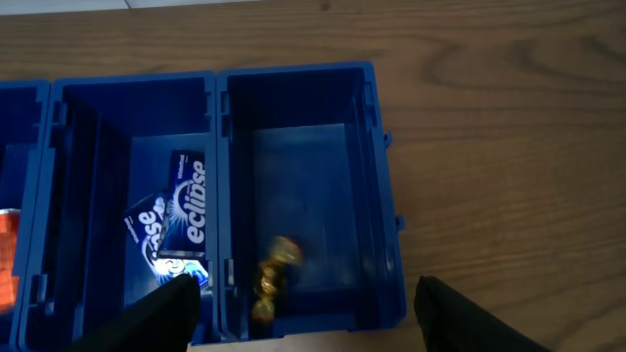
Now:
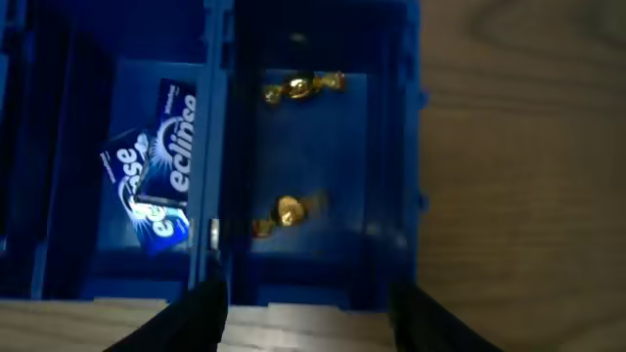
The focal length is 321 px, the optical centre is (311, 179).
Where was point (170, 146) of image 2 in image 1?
[185, 205]
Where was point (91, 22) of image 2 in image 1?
[112, 112]
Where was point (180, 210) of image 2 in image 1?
[197, 261]
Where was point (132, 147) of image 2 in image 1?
[151, 209]
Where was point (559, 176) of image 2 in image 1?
[525, 187]
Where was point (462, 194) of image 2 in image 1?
[442, 214]
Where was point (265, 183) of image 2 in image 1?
[268, 227]
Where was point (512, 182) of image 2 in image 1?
[484, 197]
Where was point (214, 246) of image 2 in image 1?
[231, 283]
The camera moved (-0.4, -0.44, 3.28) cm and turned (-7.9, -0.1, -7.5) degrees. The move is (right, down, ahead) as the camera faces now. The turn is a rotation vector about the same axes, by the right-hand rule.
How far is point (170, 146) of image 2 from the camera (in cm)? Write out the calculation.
Same point in image 1: (185, 205)
Lens distortion: small
With the camera's turn undone = (185, 205) rotated by (7.9, 0.1, 7.5) degrees = (186, 144)
Parallax in x = 186 - 170 = 16 px
Pixels from centre = 186 - 311 = -125 px
Depth = (focal length × move right - pixels from centre × move ahead) / parallax = (321 × (-0.4) - (-125) × 3.28) / 16 = (-128.4 - (-410)) / 16 = 281.6 / 16 = 17.6 cm
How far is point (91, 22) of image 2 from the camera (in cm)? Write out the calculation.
Same point in image 1: (112, 112)
Lens distortion: small
With the camera's turn undone = (112, 112) rotated by (7.9, 0.1, 7.5) degrees = (118, 37)
Parallax in x = 118 - 91 = 27 px
Pixels from centre = 118 - 311 = -193 px
Depth = (focal length × move right - pixels from centre × move ahead) / parallax = (321 × (-0.4) - (-193) × 3.28) / 27 = (-128.4 - (-633.04)) / 27 = 504.64 / 27 = 18.7 cm
